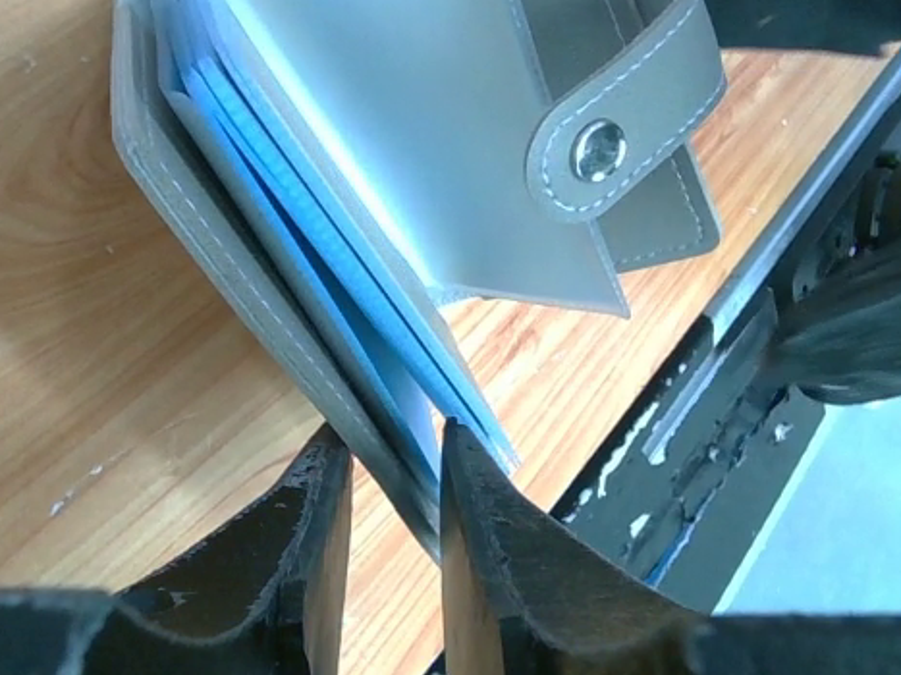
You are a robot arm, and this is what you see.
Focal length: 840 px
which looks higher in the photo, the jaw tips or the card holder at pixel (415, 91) the card holder at pixel (415, 91)
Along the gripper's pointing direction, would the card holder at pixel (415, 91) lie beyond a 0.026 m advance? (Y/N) Y
